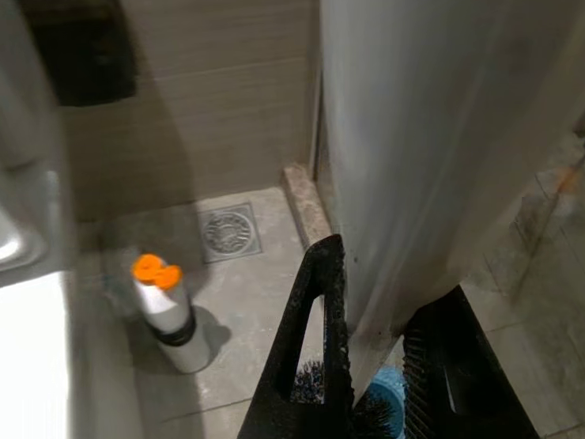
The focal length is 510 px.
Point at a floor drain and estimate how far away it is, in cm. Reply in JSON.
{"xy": [229, 236], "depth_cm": 86.3}
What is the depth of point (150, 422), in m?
0.726
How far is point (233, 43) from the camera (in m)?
0.599
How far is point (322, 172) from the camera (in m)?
0.844
